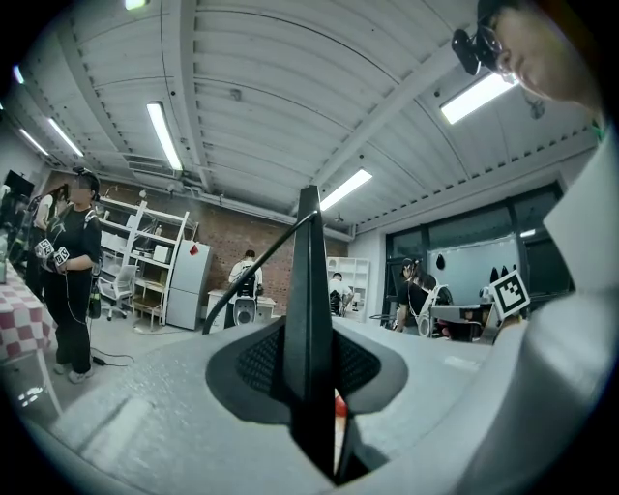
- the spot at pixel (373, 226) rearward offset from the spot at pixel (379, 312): 0.52 m.
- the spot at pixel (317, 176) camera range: 2.16 m.
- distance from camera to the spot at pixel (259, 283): 2.22 m.
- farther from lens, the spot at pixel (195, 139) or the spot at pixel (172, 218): The spot at pixel (172, 218).
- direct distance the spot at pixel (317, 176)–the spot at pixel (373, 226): 1.96 m.
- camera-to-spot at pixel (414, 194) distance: 2.22 m.
